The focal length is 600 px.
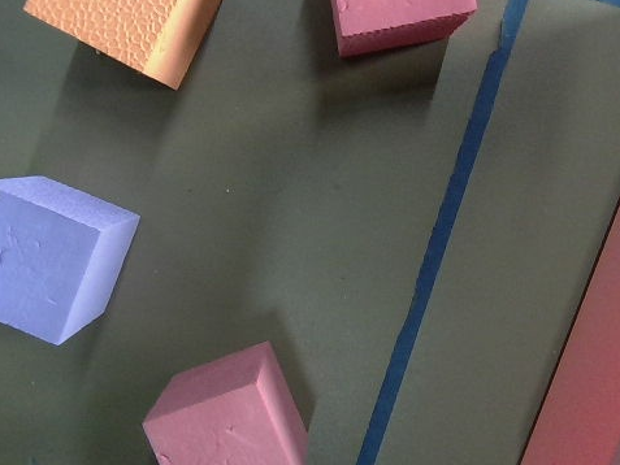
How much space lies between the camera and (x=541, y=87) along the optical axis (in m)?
0.314

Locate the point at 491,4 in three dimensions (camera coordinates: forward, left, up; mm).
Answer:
(310, -95, 119)

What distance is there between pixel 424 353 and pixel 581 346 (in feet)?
0.264

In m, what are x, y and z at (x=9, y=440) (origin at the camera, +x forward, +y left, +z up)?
(0.349, 0.173, -0.120)

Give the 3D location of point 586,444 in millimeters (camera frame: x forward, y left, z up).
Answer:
(275, -126, -96)

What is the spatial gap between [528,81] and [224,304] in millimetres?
203

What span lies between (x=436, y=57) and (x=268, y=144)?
100mm

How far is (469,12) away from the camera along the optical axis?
259mm

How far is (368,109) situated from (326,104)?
22 mm

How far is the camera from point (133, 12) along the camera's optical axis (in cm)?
26.0

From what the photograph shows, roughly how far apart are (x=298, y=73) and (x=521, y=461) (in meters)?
0.248

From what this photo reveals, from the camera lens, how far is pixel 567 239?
12.75 inches

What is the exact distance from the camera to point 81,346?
0.341 metres

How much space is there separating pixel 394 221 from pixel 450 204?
0.102 ft

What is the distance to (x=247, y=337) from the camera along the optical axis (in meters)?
0.337

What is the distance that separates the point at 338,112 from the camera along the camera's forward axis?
1.048ft

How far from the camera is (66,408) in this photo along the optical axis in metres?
0.346

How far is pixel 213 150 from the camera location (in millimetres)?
324

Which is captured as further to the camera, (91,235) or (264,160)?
(264,160)

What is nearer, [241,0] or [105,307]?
[241,0]

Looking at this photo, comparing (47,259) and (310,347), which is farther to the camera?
(310,347)
